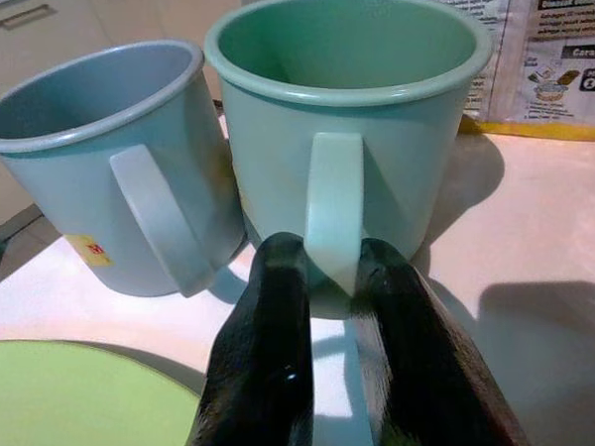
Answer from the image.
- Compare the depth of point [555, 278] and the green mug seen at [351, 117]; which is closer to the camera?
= green mug seen at [351, 117]
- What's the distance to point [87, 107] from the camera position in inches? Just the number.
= 6.8
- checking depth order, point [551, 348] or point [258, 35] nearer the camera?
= point [551, 348]
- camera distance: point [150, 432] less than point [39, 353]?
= yes
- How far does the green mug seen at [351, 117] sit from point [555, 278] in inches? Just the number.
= 3.8
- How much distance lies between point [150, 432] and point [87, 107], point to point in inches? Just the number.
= 5.2
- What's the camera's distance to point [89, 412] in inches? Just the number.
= 4.8
